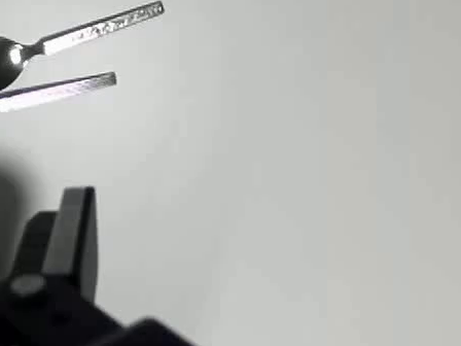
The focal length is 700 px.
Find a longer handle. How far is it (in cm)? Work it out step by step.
Location: (109, 24)
Edges: (40, 48), (163, 6)
Size in pixels = sqrt((163 - 40)**2 + (48 - 6)**2) = 130 px
Physical size ~ 8.0 cm
Distance from the camera = focal length * physical size / size in pixels = 700 * 8.0 / 130 = 43.1 cm
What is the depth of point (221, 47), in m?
0.457
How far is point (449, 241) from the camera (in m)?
0.583
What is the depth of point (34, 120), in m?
0.448
